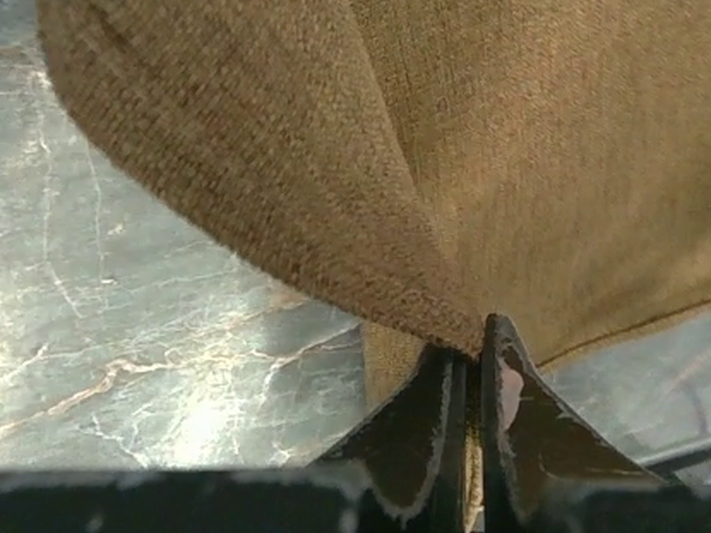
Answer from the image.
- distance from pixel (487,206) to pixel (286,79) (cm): 11
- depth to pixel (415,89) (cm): 18
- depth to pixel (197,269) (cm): 19
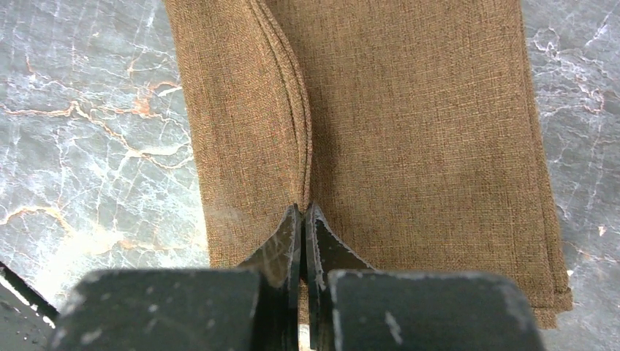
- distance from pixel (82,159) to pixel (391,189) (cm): 18
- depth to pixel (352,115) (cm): 16
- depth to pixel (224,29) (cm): 17
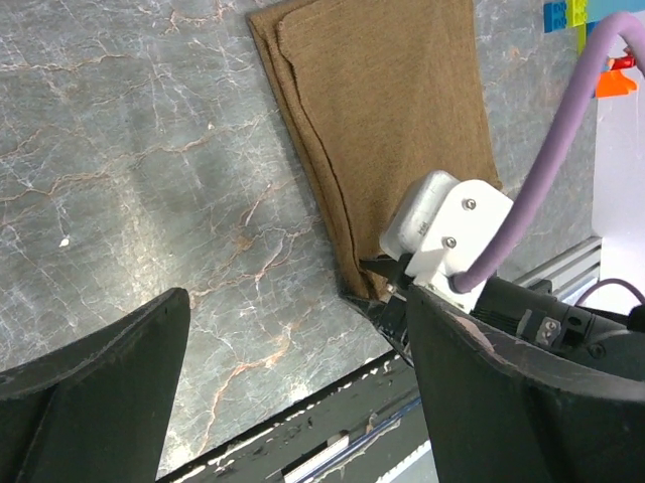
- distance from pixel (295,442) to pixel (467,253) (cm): 23
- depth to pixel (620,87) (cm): 58
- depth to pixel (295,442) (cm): 34
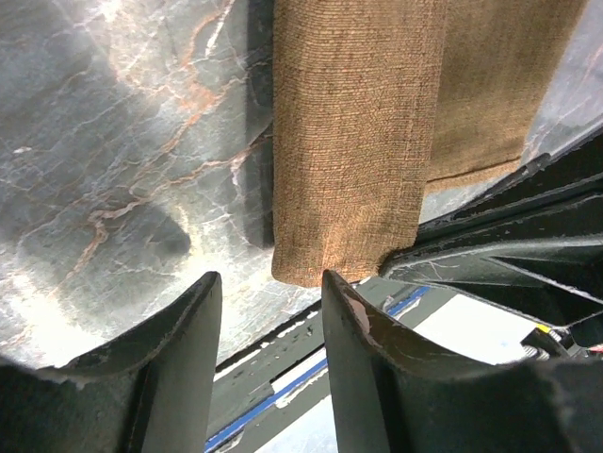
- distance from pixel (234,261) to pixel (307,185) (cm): 5
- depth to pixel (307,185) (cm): 14
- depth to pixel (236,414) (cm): 24
